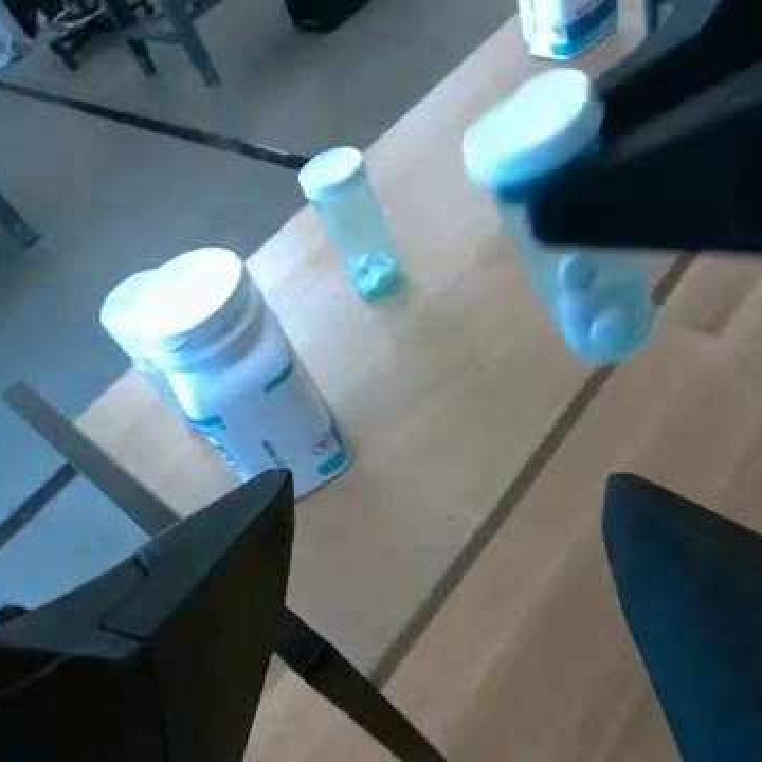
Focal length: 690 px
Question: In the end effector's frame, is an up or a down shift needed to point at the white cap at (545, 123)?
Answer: up

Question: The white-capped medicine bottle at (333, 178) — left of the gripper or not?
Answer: yep

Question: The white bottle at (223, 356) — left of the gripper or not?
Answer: yep

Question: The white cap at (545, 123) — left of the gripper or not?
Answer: nope

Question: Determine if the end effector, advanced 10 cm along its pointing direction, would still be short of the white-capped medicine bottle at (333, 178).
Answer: yep

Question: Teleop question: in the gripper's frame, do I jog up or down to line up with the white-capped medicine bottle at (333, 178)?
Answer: up

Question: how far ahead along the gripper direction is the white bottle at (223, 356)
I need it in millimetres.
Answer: 89 mm

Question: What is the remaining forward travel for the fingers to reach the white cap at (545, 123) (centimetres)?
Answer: 1.9 cm

